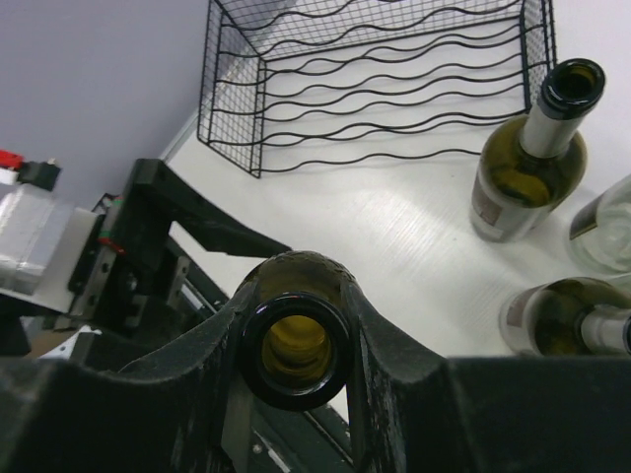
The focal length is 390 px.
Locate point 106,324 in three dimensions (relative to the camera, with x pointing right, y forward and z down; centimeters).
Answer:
(-12.9, 23.4, 5.3)

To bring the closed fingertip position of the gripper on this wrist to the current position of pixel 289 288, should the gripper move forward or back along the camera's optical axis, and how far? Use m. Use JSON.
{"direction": "back", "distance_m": 0.026}

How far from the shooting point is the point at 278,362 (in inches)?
4.50

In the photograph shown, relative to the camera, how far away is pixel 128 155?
0.65 meters

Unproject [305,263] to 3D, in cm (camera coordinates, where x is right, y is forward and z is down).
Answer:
(-0.5, 14.9, 1.0)

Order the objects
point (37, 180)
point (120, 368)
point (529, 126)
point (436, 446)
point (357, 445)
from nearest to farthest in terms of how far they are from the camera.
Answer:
point (436, 446)
point (357, 445)
point (37, 180)
point (120, 368)
point (529, 126)

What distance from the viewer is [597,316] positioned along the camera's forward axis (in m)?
0.22

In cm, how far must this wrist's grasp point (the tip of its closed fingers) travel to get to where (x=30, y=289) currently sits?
13.0

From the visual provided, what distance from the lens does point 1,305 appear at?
0.24m

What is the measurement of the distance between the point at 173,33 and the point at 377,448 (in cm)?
63.7

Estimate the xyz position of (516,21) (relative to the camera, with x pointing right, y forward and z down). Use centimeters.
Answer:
(26.2, 50.5, -28.8)

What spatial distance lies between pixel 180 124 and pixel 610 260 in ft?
2.13

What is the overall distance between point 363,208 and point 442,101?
177mm

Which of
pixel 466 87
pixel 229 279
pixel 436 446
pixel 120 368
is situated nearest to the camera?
pixel 436 446

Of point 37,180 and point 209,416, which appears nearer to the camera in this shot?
point 209,416

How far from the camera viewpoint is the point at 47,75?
1.577 ft

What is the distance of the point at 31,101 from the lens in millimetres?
485

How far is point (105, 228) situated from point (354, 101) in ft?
1.38

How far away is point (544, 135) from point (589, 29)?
1.221ft

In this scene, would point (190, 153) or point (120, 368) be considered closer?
point (120, 368)

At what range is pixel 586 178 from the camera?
0.45 metres

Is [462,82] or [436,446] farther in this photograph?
[462,82]

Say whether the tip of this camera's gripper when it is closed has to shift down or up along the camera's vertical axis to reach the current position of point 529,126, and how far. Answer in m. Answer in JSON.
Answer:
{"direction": "up", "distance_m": 0.089}

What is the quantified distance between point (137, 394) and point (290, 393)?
0.223 ft

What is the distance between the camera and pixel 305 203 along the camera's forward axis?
55.2 centimetres

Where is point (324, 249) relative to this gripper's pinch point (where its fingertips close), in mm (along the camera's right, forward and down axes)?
(15, 381, -4)

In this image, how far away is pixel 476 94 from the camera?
0.50 m
